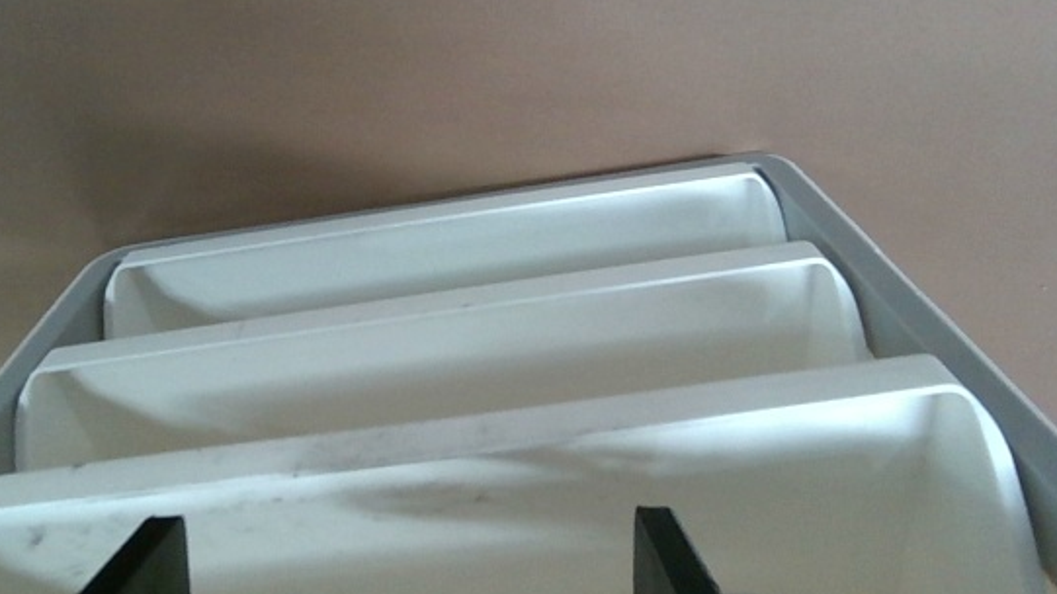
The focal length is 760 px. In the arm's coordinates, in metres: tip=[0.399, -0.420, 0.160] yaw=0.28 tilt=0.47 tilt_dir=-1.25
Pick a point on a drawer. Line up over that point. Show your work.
Drawer: pixel (458, 477)
Spot straight below the gripper: (416, 492)
Gap right in the picture ≈ 0.010 m
Gap up in the picture ≈ 0.005 m
Picture right, in the arm's axes = (cos(yaw), sin(yaw)) = (cos(0.28), sin(0.28)) = (0.961, 0.276)
Picture up, in the arm's axes = (-sin(yaw), cos(yaw)) = (-0.276, 0.961)
Move = gap right × picture right + gap up × picture up = 0.010 × (0.961, 0.276) + 0.005 × (-0.276, 0.961) = (0.008, 0.008) m
Goal = tip + move = (0.399, -0.420) + (0.008, 0.008) = (0.407, -0.412) m
Distance to move = √(0.008² + 0.008²) = 0.011 m
Lined up before the move (within 0.02 m)? 0.011 < 0.02, so yes
